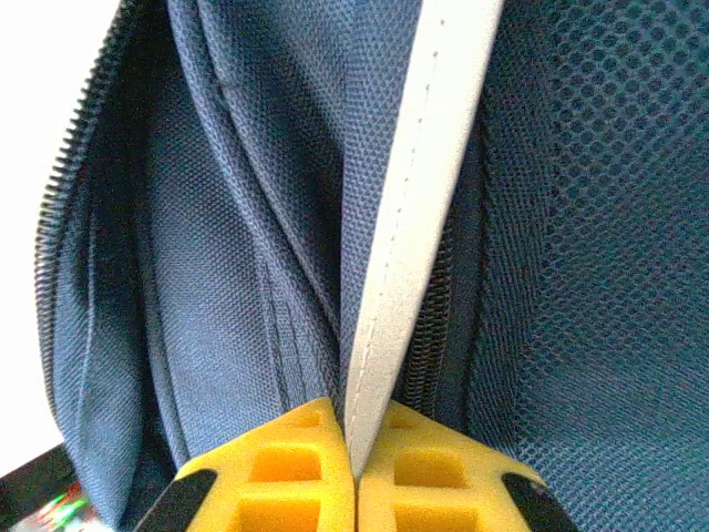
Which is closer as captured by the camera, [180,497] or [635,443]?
[180,497]

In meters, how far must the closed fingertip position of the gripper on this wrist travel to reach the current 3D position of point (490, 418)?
0.032

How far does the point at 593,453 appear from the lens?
99mm

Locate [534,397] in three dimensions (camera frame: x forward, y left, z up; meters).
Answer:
(0.100, -0.042, -0.030)

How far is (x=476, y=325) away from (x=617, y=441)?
0.044 metres

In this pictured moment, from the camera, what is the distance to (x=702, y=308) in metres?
0.087

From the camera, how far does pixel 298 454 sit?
2.81 inches

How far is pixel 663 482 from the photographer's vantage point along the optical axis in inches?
3.73

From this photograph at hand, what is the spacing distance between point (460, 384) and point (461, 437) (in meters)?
0.024

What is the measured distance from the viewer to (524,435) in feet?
0.336

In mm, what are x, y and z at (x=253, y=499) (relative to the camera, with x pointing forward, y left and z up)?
(58, 13, -31)

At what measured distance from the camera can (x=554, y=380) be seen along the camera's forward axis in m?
0.097

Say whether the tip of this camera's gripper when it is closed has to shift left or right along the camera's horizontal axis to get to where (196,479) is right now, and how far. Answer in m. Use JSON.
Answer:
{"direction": "left", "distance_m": 0.023}

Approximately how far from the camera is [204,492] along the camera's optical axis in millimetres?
58

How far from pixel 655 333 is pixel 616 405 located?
0.061 ft

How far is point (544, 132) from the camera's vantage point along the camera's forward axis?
79 millimetres

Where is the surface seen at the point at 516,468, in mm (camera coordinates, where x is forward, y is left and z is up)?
(64, -25, -30)

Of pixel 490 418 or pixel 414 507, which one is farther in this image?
pixel 490 418

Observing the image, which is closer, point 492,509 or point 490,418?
point 492,509

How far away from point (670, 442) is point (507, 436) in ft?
0.111

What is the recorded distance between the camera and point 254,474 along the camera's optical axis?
0.065 meters

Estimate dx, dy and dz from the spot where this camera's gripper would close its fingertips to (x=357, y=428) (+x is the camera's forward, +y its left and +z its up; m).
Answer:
(-0.027, 0.001, 0.009)

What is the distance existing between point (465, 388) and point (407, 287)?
4.9cm

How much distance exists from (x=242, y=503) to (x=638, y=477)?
89mm
